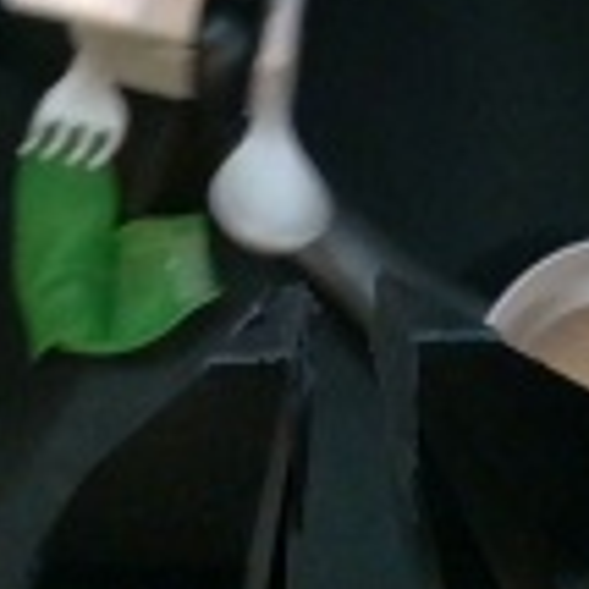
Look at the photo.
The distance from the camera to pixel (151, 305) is 12 inches.
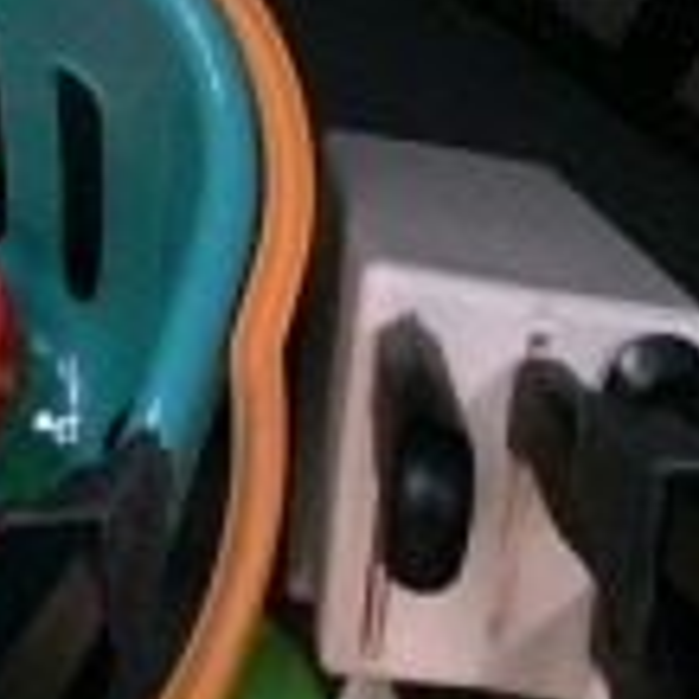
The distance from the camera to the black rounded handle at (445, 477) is 6 inches.
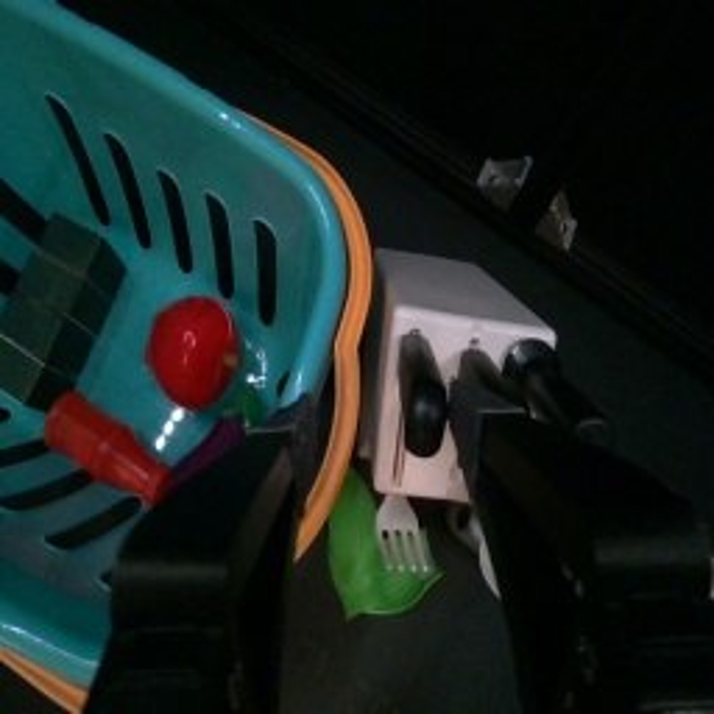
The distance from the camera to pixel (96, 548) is 9 inches.
